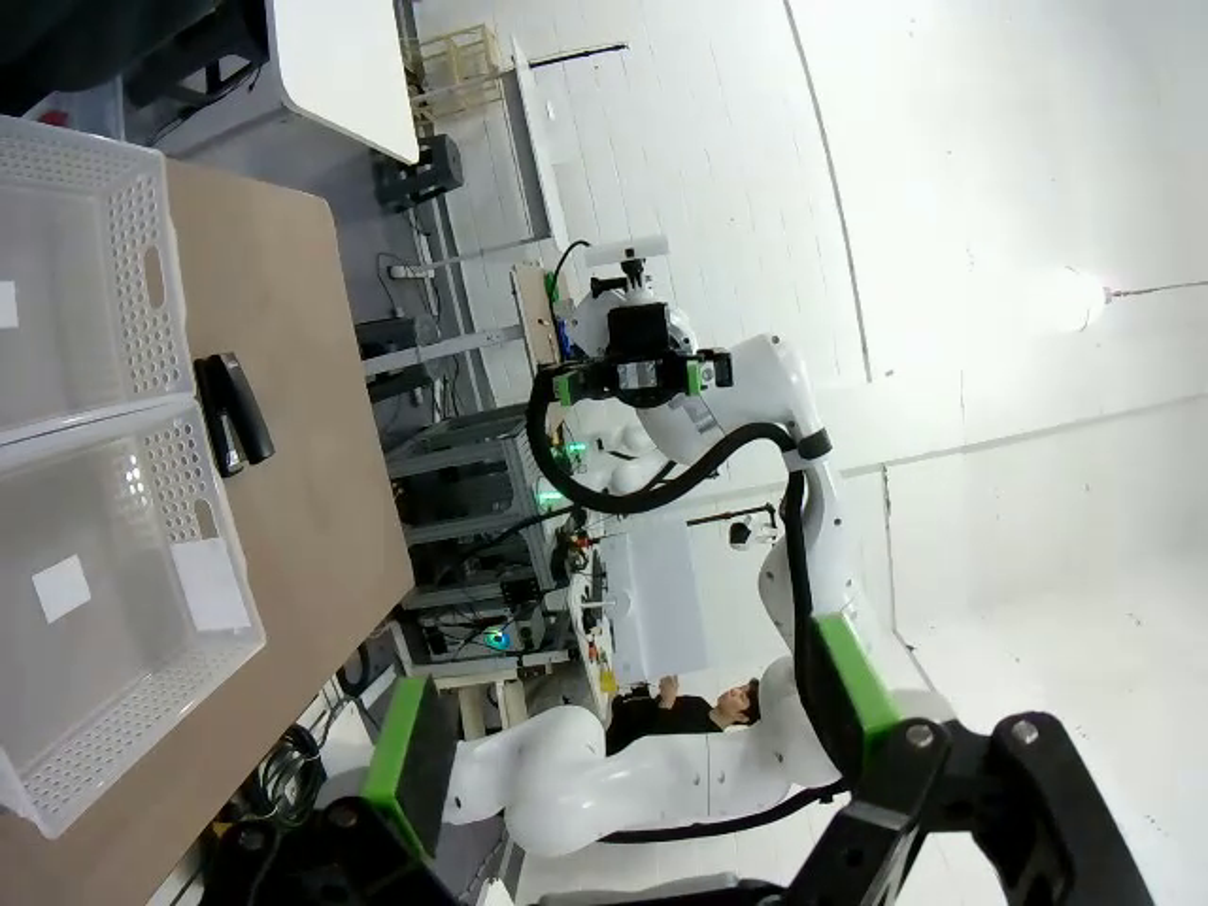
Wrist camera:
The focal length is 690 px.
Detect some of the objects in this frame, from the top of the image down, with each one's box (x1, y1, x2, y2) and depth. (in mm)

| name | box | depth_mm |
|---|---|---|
| white table | [266, 0, 419, 162] | 964 |
| white table | [387, 38, 570, 279] | 2971 |
| white plastic basket | [0, 117, 193, 444] | 438 |
| black stapler | [194, 353, 276, 478] | 595 |
| white plastic basket | [0, 400, 264, 838] | 439 |
| gray metal frame | [387, 404, 553, 589] | 2698 |
| white table | [566, 574, 615, 721] | 2631 |

